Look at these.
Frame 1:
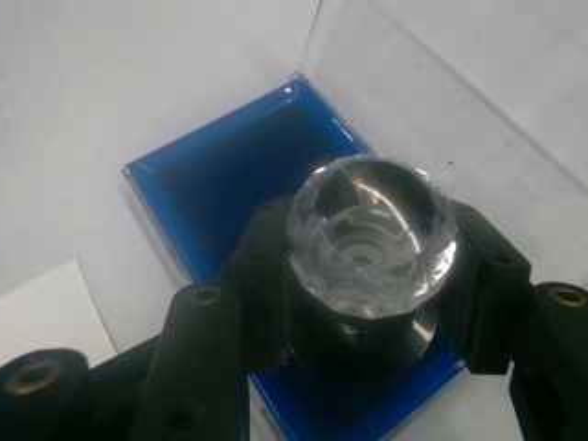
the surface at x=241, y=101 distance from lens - 19.6 centimeters
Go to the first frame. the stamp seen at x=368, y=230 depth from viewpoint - 9.0 centimeters
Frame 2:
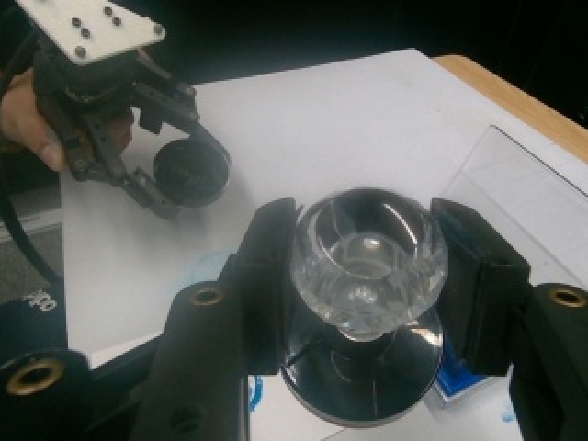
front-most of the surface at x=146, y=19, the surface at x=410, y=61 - the surface at x=146, y=19
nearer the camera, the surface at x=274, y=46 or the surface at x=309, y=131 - the surface at x=309, y=131
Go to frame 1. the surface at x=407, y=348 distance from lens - 9.7 centimeters
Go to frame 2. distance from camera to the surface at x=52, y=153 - 28.1 centimeters
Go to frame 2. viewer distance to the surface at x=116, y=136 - 33.1 centimeters
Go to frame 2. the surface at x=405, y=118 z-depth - 46.0 centimeters
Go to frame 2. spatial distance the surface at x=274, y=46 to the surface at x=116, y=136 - 93.0 centimeters
